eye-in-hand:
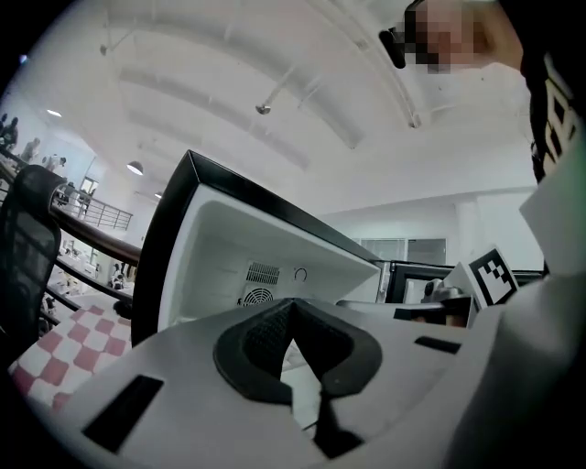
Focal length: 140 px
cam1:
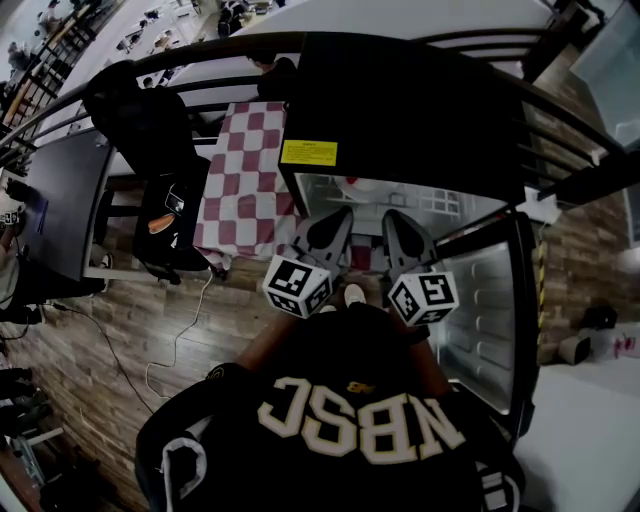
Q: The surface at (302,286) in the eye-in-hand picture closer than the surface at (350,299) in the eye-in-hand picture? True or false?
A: False.
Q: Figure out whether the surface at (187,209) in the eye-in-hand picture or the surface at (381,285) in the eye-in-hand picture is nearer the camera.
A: The surface at (187,209) in the eye-in-hand picture.
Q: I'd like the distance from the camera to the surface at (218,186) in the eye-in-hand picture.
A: 0.089 meters.
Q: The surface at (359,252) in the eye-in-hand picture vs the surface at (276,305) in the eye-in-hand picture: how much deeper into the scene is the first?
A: 0.112 meters.
